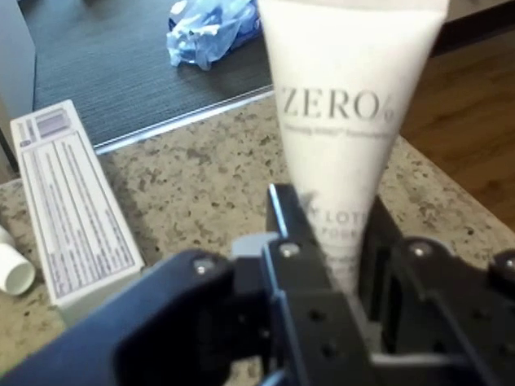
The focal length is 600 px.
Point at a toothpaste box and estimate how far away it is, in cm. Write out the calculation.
Position in the image: (91, 258)
Edge pixels: (33, 226), (113, 192)
Size in pixels = √((113 − 33)² + (226 − 192)²) = 87 px
Physical size ≈ 3.3 cm
Distance = focal length × physical size / size in pixels = 600 × 3.3 / 87 = 22.8 cm
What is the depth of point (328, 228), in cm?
15.1
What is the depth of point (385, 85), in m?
0.143
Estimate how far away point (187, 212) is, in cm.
26.9
